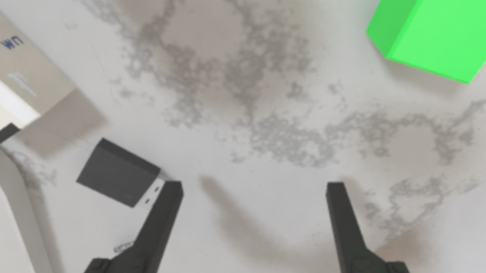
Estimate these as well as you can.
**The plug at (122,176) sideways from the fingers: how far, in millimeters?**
Roughly 82 mm to the left.

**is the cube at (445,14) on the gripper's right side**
Yes

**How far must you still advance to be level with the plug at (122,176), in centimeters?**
Approx. 1.7 cm.

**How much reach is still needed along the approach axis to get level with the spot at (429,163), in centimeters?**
Close to 2.3 cm.

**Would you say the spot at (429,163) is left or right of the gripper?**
Right, I think.

